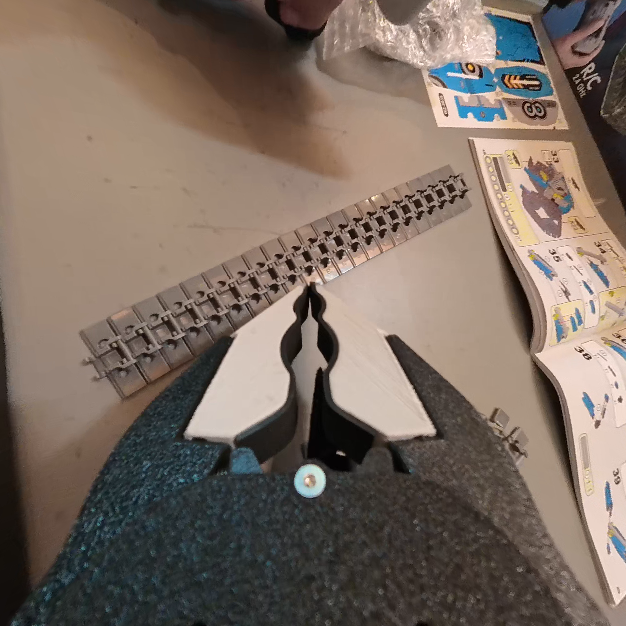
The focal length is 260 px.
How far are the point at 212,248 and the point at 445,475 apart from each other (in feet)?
0.48

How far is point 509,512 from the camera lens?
0.05 metres

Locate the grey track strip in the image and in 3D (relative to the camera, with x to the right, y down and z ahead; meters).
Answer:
(271, 267), at (-0.024, -0.026, 0.153)

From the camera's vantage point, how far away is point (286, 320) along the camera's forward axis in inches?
4.04

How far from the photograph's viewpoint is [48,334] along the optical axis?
0.12 meters

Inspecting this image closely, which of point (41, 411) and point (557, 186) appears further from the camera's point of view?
point (557, 186)

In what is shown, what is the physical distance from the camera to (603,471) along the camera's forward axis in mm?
201

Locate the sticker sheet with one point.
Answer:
[491, 88]

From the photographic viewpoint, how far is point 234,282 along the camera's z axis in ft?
0.48

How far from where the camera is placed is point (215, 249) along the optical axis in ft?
0.49

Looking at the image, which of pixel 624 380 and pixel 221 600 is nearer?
pixel 221 600

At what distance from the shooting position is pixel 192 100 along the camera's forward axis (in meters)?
0.16

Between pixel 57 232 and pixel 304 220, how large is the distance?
0.422 ft

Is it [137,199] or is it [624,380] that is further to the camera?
[624,380]

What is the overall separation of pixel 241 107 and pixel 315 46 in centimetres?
8.3

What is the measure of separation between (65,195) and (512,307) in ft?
0.98

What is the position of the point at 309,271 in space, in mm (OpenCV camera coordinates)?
(-2, -26, 164)

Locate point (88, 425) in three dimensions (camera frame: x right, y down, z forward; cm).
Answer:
(-10.4, 5.2, 12.1)

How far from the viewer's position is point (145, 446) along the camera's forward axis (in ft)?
0.20

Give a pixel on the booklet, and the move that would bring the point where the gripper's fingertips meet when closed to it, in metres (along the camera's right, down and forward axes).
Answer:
[555,257], offset (0.197, -0.029, 0.060)
